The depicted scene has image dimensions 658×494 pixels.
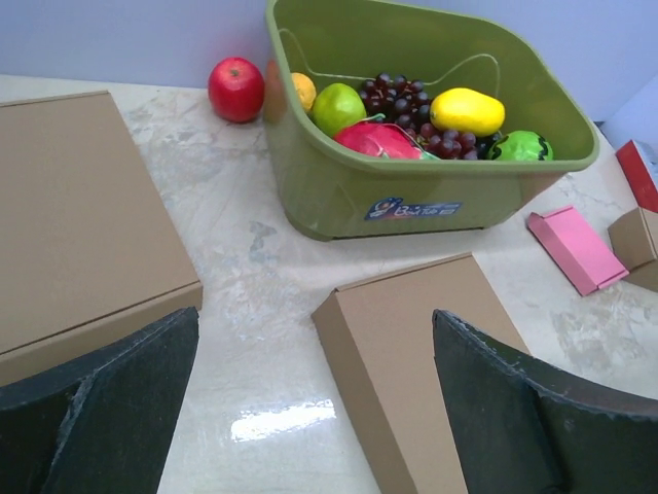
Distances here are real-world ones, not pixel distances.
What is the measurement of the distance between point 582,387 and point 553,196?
2.249 ft

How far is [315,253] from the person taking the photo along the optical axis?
0.48 m

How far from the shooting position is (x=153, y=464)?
0.11 metres

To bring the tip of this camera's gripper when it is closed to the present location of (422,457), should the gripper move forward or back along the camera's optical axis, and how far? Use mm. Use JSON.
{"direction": "forward", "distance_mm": 182}

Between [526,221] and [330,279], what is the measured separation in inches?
13.60

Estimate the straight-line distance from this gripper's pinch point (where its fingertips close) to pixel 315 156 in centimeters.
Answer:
24.3

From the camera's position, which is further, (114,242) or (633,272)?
(633,272)

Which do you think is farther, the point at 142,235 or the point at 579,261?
the point at 579,261

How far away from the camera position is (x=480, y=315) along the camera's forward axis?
0.42m

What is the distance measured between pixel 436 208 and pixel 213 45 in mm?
359

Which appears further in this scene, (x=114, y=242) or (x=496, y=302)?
(x=496, y=302)

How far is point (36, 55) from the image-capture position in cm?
48.2

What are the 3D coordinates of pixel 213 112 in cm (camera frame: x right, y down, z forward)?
(-16.8, -18.9, 54.8)

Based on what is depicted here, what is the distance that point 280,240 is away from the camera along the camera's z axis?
0.47 meters

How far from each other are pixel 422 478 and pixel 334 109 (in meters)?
0.41

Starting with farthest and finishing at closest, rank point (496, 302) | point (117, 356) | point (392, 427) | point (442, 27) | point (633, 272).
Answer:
point (633, 272) → point (442, 27) → point (496, 302) → point (392, 427) → point (117, 356)

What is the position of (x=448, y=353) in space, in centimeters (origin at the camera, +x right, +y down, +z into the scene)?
(3.6, 3.2, 12.6)

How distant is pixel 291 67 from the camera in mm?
524

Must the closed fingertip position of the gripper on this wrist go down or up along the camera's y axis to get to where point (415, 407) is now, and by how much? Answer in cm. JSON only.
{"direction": "down", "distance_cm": 11.3}

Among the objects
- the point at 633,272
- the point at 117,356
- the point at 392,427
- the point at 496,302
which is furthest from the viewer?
the point at 633,272

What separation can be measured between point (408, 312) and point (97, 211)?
0.31m

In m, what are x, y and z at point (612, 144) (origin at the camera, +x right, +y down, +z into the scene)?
(0.611, -0.233, 0.875)

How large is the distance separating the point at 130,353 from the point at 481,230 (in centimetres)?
55.0

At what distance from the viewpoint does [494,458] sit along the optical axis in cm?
9.1

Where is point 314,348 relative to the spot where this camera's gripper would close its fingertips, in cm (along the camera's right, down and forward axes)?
(-1.4, 7.8, 27.0)

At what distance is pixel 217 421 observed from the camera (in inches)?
14.08

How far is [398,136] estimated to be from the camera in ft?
1.49
